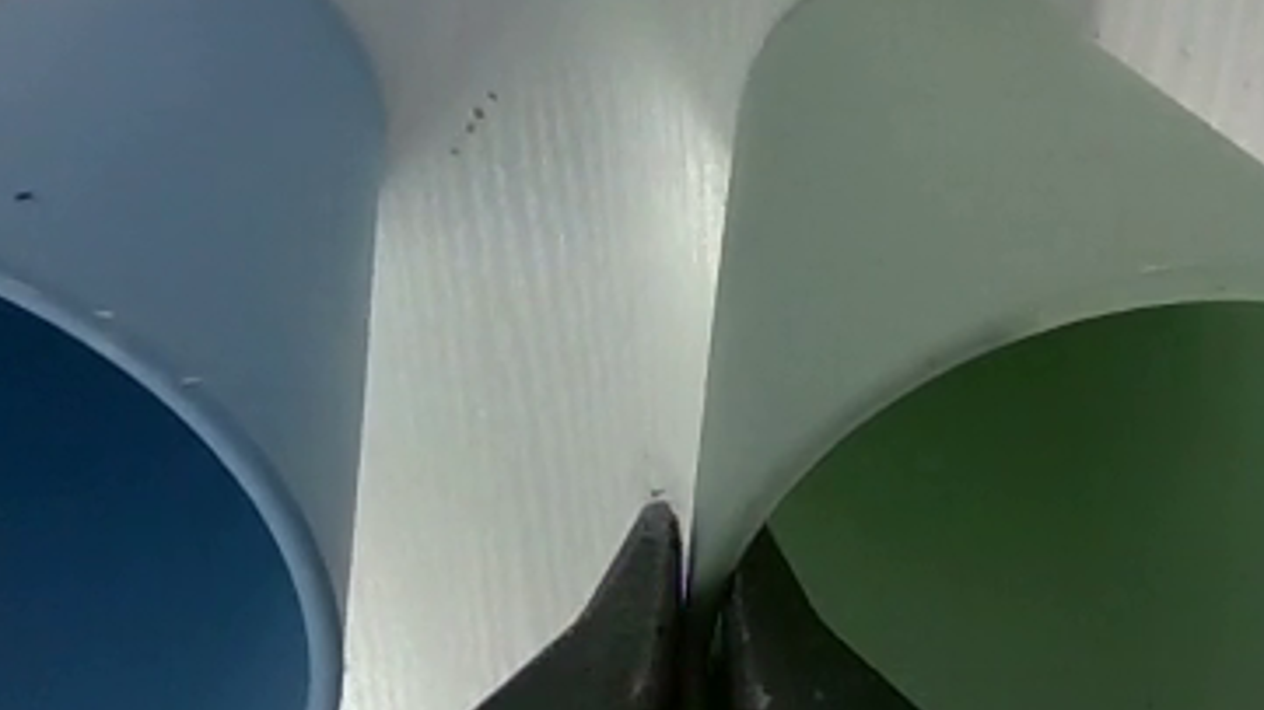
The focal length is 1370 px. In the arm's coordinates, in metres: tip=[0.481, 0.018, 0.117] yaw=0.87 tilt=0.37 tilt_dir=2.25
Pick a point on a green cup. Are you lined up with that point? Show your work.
Green cup: pixel (1153, 480)
Going straight down, the gripper lands at: (655, 168)
Gap right in the image ≈ 0.063 m
Gap up in the image ≈ -0.015 m
Image right, in the arm's axes = (cos(yaw), sin(yaw)) = (cos(0.87), sin(0.87)) = (0.645, 0.764)
Image up, in the arm's axes = (-sin(yaw), cos(yaw)) = (-0.764, 0.645)
Move = gap right * image right + gap up * image up = 0.063 * (0.645, 0.764) + (-0.015) * (-0.764, 0.645) = (0.052, 0.038) m
New position = tip + move = (0.481, 0.018) + (0.052, 0.038) = (0.533, 0.056) m
Length of the move = sqrt(0.052^2 + 0.038^2) = 0.064 m
Lined up (within 0.02 m)? 0.064 >= 0.02, so no
